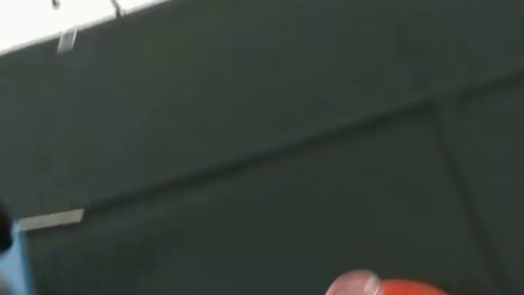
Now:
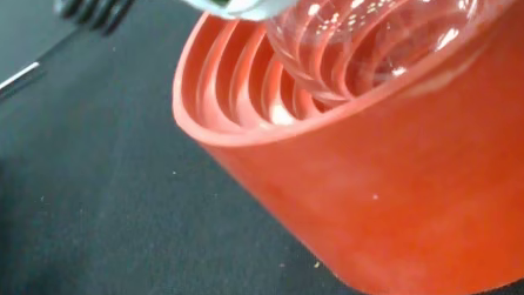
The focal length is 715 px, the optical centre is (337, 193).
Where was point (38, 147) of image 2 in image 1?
[102, 294]
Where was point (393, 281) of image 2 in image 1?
out of view
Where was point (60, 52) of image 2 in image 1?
[102, 203]
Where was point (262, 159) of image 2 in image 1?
out of view
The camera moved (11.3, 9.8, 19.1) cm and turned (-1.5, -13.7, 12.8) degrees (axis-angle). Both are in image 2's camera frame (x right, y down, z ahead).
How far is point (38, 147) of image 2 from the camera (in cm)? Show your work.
Match in image 1: (102, 294)
Lens distortion: small
Without the rotation = (102, 294) rotated by (1.5, 13.7, -12.8) degrees = (304, 300)
Shift in x = 304 − 38 = 266 px
Pixels from centre = 304 − 337 = -33 px
Depth = (focal length × move right − pixels from centre × move ahead) ÷ shift = (715 × 11.3 − (-33) × 19.1) ÷ 266 = (8079.5 − (-630.3)) ÷ 266 = 8709.8 ÷ 266 = 32.7 cm
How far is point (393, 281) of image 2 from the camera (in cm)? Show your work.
Match in image 1: out of view, so can't triangulate
Depth by eye ≈ 13.9 cm
